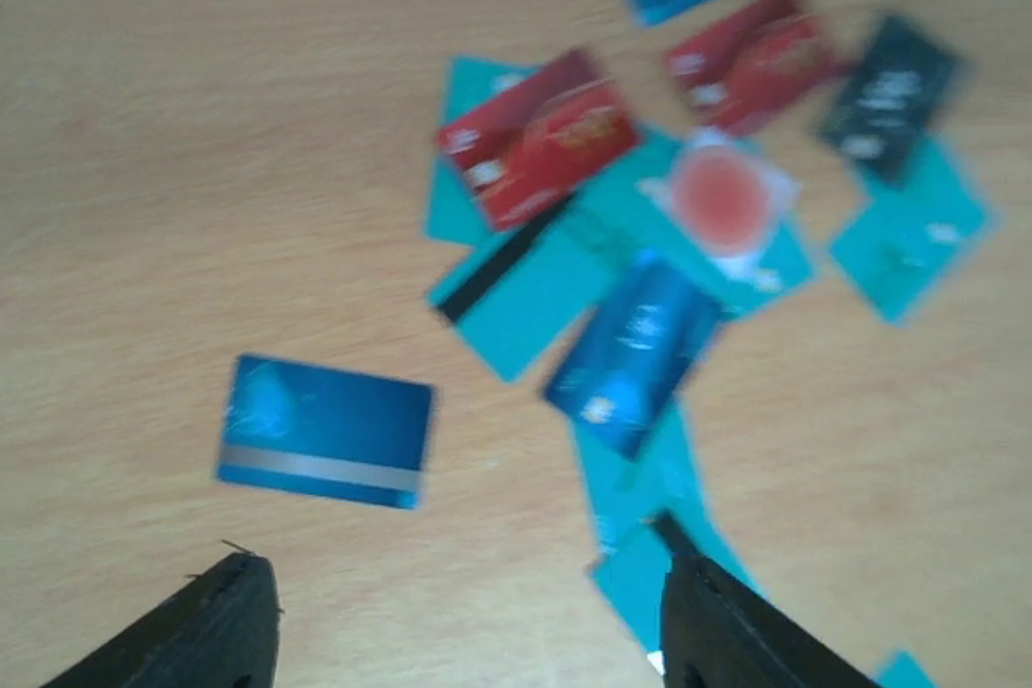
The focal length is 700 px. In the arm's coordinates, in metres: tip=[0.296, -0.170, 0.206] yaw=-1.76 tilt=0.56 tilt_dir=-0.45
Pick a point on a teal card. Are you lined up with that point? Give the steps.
Teal card: at (921, 227)
Where the gripper would land: (396, 469)
Gap right in the picture ≈ 0.258 m
Gap up in the picture ≈ 0.117 m
Picture right, in the arm's axes = (cos(yaw), sin(yaw)) = (cos(-1.76), sin(-1.76)) = (-0.188, -0.982)
Picture up, in the arm's axes = (-sin(yaw), cos(yaw)) = (0.982, -0.188)
Move = gap right × picture right + gap up × picture up = 0.258 × (-0.188, -0.982) + 0.117 × (0.982, -0.188) = (0.066, -0.275) m
Goal = tip + move = (0.296, -0.170) + (0.066, -0.275) = (0.362, -0.445) m
Distance to move = √(0.066² + (-0.275)²) = 0.283 m
Lined up (within 0.02 m)? 0.283 ≥ 0.02, so no
